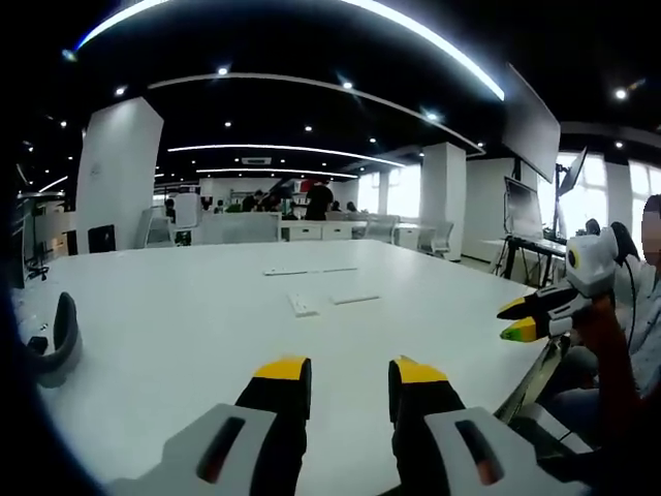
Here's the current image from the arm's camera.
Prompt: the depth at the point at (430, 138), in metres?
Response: 4.156 metres

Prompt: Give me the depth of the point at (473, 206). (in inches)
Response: 189.9 inches

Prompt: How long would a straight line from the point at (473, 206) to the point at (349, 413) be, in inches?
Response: 231.5 inches

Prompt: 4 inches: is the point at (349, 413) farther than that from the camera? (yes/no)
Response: yes

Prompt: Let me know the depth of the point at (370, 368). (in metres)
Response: 0.247 metres

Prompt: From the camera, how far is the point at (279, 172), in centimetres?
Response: 586.1 centimetres

